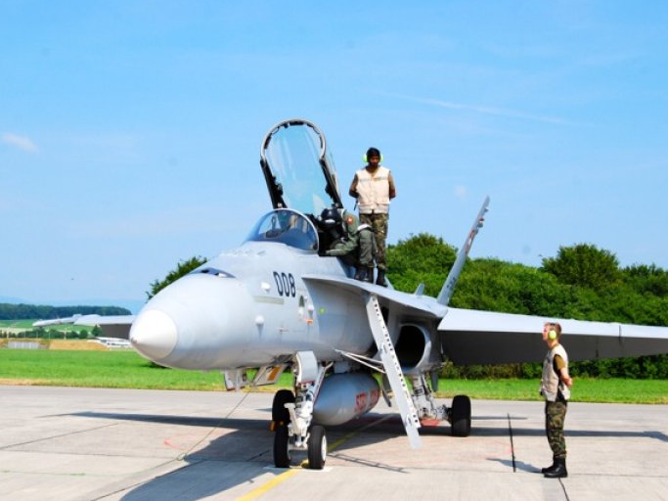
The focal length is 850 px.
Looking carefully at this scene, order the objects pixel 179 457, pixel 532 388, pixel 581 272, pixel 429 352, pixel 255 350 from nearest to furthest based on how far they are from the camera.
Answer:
pixel 255 350, pixel 179 457, pixel 429 352, pixel 532 388, pixel 581 272

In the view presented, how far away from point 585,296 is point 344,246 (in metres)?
28.7

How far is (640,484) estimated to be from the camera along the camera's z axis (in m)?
9.34

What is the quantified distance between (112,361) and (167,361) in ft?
139

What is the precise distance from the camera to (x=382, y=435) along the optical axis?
45.5 feet

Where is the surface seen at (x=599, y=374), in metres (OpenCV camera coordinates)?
(10.46, 4.88, 33.57)

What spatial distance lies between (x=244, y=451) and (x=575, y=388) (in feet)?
61.4

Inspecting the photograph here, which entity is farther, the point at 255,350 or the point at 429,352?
the point at 429,352

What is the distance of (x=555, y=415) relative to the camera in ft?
32.2

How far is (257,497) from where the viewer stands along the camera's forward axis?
27.0 ft

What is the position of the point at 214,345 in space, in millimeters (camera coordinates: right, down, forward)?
(-1066, 852, 7613)

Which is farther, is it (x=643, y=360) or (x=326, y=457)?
(x=643, y=360)

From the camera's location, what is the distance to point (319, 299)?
10.5 metres

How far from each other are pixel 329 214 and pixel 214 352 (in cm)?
441

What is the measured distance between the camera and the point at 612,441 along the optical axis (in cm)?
1322

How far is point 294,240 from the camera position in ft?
34.8

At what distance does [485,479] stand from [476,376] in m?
23.8

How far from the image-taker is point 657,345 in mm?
13744

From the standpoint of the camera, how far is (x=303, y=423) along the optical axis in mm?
9807

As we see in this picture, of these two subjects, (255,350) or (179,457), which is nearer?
(255,350)

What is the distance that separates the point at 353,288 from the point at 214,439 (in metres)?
3.66

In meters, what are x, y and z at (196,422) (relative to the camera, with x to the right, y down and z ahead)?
(-2.45, 3.05, 15.16)

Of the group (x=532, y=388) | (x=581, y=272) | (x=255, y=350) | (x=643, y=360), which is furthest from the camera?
(x=581, y=272)
